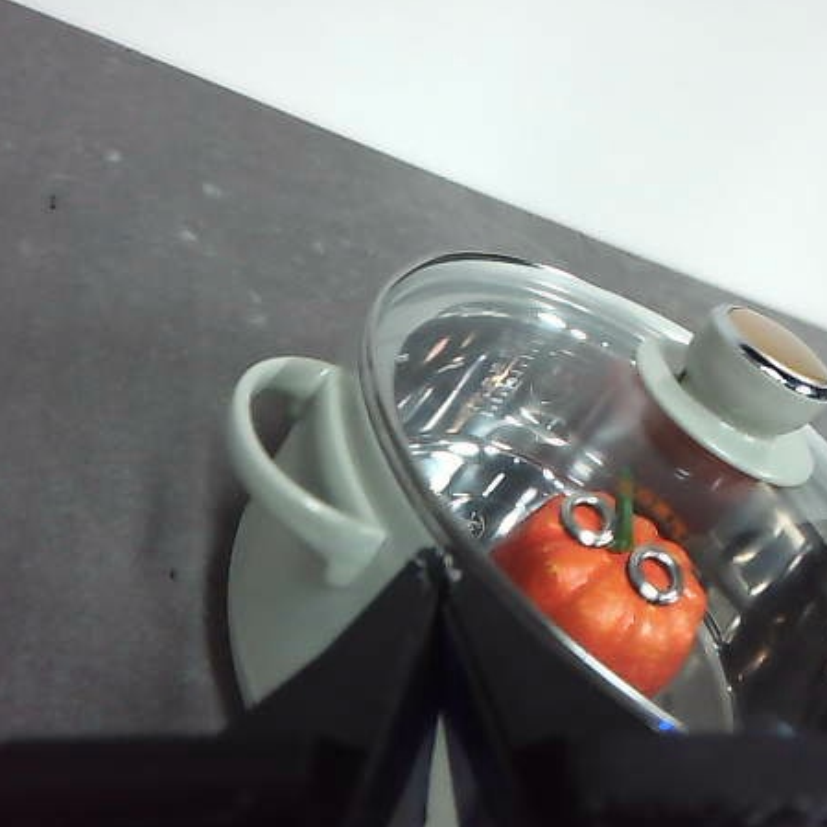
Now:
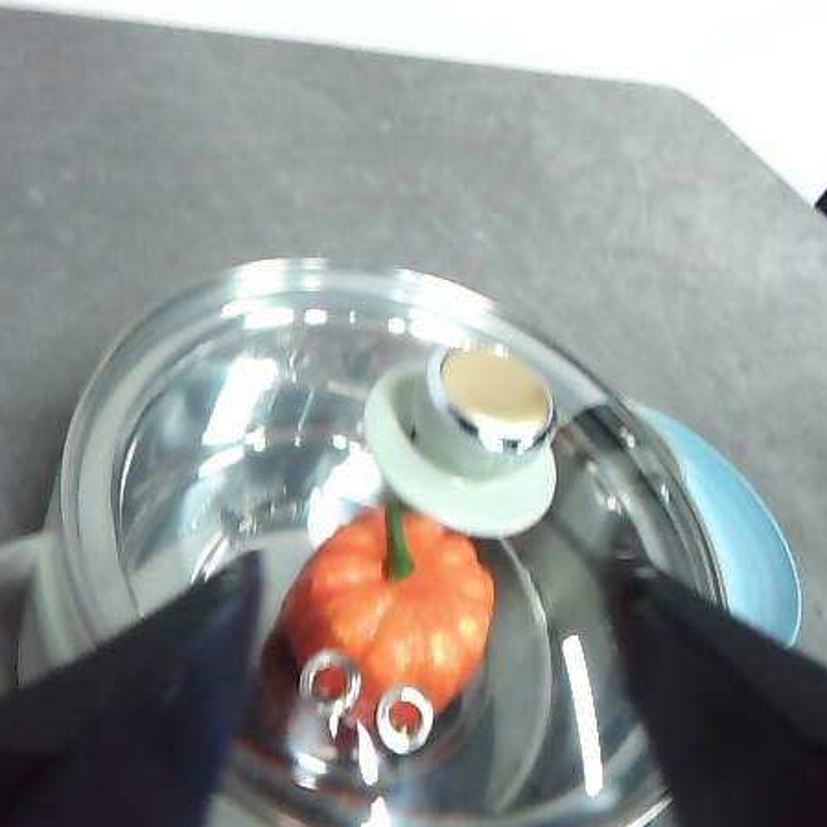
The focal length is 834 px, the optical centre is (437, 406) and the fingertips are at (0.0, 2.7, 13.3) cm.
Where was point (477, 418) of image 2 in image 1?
[760, 352]
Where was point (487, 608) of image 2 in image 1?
[697, 616]
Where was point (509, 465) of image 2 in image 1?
[779, 411]
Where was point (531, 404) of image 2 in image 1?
[809, 371]
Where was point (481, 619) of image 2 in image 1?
[691, 621]
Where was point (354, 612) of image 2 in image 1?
[570, 557]
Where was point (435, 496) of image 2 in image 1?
[701, 425]
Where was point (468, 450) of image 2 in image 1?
[748, 374]
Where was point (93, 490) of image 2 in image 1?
[385, 350]
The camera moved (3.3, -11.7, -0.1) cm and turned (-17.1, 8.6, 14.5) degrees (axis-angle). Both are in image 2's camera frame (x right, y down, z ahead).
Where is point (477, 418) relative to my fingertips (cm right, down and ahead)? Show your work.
In image 1: (760, 352)
Lens distortion: small
With the camera's turn undone = (760, 352) rotated by (17.1, -8.6, -14.5) degrees = (586, 31)
Parallax in y = 31 − 418 = -387 px
Pixels from centre = 31 − 406 = -375 px
Depth = (focal length × move down − pixels from centre × move ahead) ÷ parallax = (834 × (-11.7) − (-375) × (-0.1)) ÷ (-387) = (-9757.8 − 37.5) ÷ (-387) = -9795.3 ÷ (-387) = 25.3 cm
Right of the camera = (x − centre x) × depth ÷ focal length = (477 − 437) × 25.3 ÷ 834 = 1.2 cm
Down from the camera = (y − centre y) × depth ÷ focal length = (418 − 406) × 25.3 ÷ 834 = 0.4 cm
From the fingertips = (right, down, depth) − fingertips = (1.2, 0.4, 25.3) − (0.0, 2.7, 13.3) = (1.2, -2.3, 12.0) cm
Between the fingers? no
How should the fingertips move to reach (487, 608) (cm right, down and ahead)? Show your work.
In image 1: (697, 616)
Lens distortion: small
With the camera's turn undone = (697, 616) rotated by (17.1, -8.6, -14.5) degrees = (573, 310)
Parallax in y = 310 − 608 = -298 px
Pixels from centre = 310 − 406 = -96 px
Depth = (focal length × move down − pixels from centre × move ahead) ÷ parallax = (834 × (-11.7) − (-96) × (-0.1)) ÷ (-298) = (-9757.8 − 9.6) ÷ (-298) = -9767.4 ÷ (-298) = 32.8 cm
Right of the camera = (x − centre x) × depth ÷ focal length = (487 − 437) × 32.8 ÷ 834 = 2.0 cm
Down from the camera = (y − centre y) × depth ÷ focal length = (608 − 406) × 32.8 ÷ 834 = 7.9 cm
From the fingertips = (right, down, depth) − fingertips = (2.0, 7.9, 32.8) − (0.0, 2.7, 13.3) = (2.0, 5.2, 19.5) cm
Between the fingers? no
